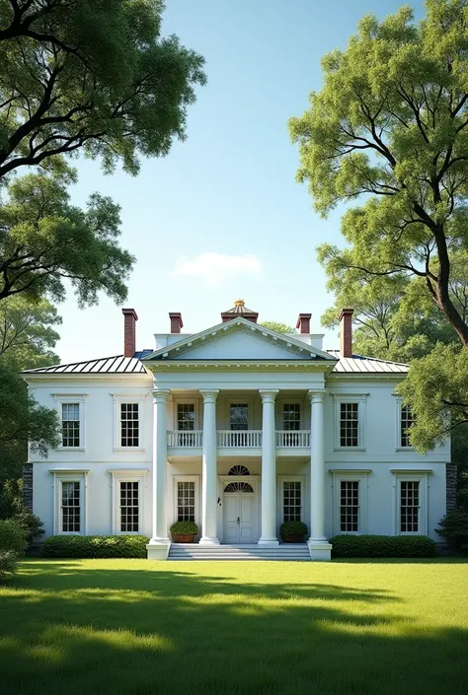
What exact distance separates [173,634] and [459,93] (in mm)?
17286

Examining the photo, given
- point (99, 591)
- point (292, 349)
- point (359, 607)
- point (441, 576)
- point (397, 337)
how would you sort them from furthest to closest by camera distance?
1. point (397, 337)
2. point (292, 349)
3. point (441, 576)
4. point (99, 591)
5. point (359, 607)

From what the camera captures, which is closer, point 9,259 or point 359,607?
point 359,607

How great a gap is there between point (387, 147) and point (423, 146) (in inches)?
93.0

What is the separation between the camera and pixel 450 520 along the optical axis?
28.2m

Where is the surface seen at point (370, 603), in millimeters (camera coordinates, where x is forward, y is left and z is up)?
(12383, -2484, -4664)

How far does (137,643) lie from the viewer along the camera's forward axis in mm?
8797

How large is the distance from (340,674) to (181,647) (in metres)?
2.19

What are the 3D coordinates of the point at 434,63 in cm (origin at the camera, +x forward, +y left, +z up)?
(1947, -574, 812)

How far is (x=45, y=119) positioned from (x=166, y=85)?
2786mm

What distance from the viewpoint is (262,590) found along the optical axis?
566 inches

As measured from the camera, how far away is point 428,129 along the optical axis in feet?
65.7

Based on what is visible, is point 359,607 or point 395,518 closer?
point 359,607

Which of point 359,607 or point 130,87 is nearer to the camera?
point 359,607

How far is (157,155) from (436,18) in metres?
10.0

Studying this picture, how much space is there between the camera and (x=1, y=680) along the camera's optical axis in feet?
23.7

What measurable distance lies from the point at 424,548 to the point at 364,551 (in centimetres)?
238

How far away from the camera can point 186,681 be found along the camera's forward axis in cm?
715

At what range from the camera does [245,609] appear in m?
11.7

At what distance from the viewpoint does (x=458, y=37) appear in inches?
766

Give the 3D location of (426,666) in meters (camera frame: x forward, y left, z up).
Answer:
(7.85, -2.21, -3.69)

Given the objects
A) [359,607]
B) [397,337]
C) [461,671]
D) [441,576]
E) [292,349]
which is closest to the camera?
[461,671]

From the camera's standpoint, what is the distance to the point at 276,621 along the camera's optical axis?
412 inches
